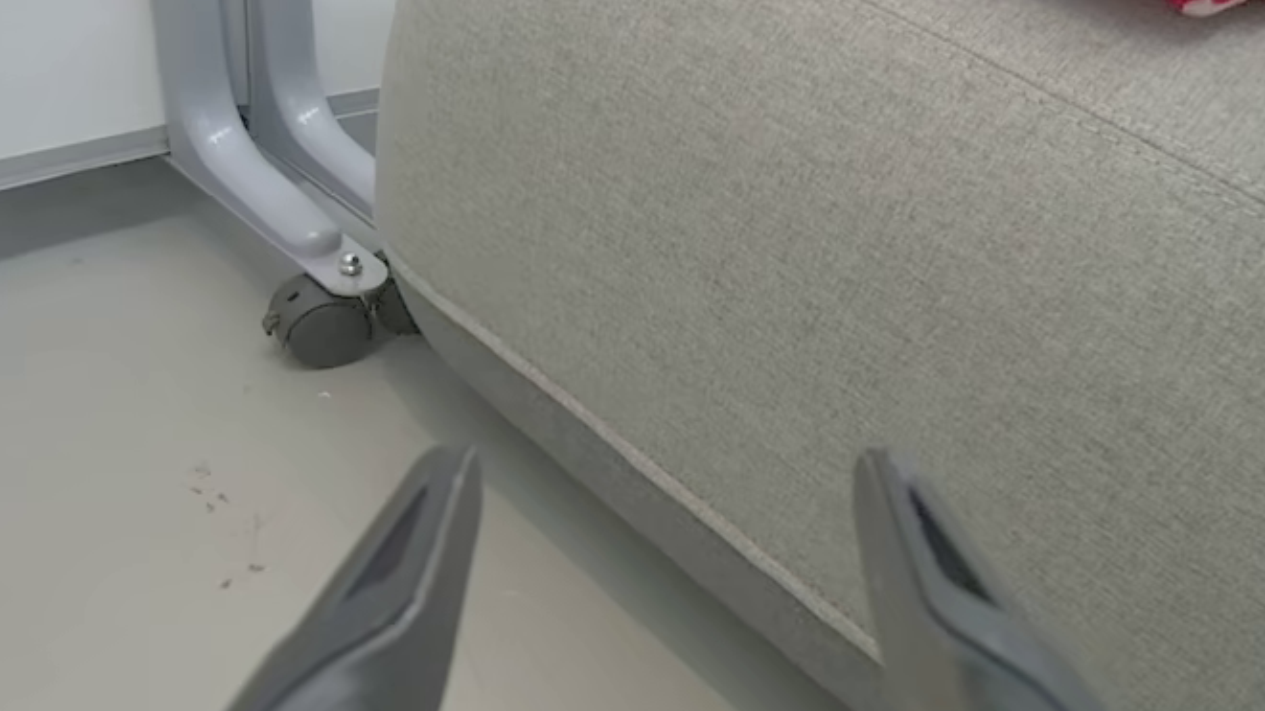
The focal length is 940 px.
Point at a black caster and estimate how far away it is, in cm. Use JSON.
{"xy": [321, 324], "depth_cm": 57.8}
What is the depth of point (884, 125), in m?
0.309
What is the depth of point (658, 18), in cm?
35.0
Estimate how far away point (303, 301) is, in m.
0.573
